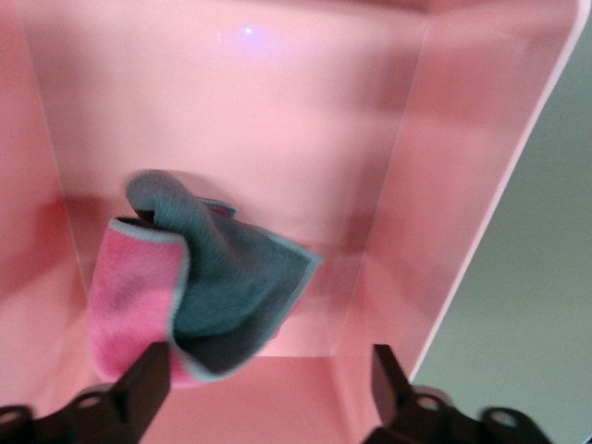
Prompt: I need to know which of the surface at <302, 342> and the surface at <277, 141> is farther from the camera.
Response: surface at <302, 342>

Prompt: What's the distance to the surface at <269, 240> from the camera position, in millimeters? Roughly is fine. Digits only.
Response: 256

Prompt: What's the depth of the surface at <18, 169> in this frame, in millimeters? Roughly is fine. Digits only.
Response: 198

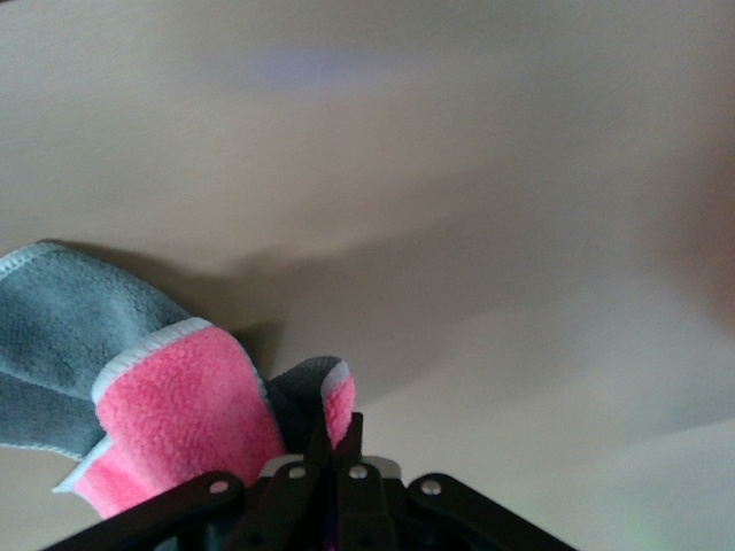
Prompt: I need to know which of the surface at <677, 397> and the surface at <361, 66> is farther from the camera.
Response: surface at <677, 397>

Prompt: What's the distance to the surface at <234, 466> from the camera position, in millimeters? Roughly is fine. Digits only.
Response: 147

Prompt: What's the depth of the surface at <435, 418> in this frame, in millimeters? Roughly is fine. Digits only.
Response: 259

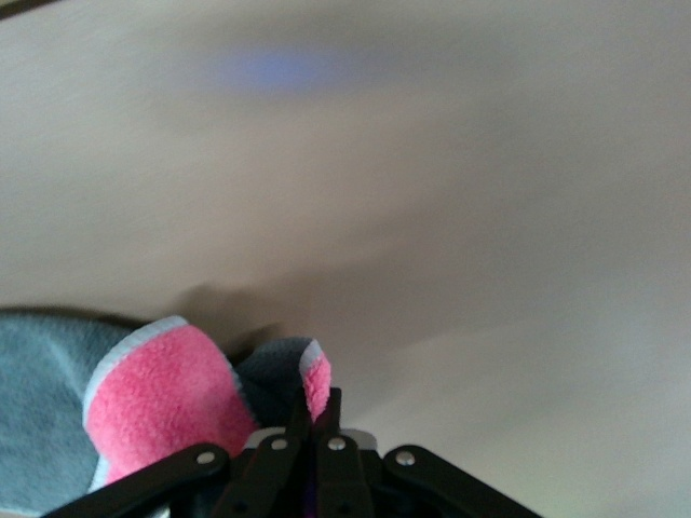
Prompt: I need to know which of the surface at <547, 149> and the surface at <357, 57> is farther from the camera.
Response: surface at <547, 149>

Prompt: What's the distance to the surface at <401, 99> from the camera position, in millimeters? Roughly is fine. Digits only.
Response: 142

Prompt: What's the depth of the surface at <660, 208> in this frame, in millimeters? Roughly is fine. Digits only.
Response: 182

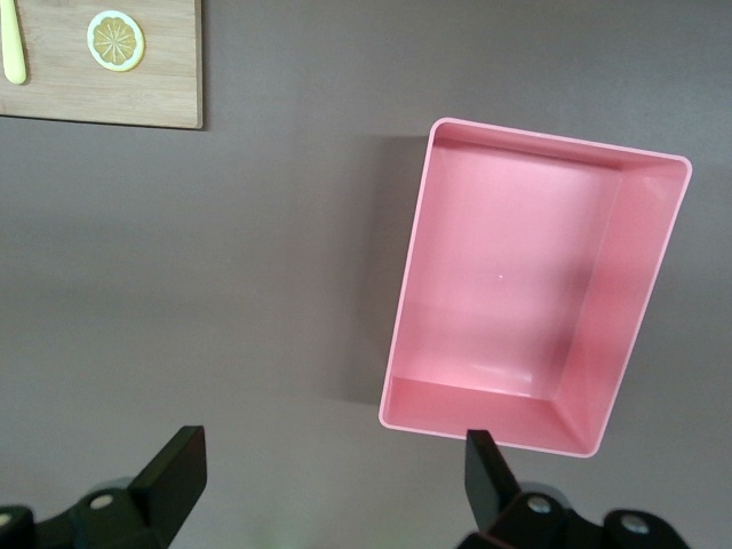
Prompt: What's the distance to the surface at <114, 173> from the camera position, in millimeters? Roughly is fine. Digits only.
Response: 517

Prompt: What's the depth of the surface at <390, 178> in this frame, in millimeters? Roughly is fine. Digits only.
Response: 508

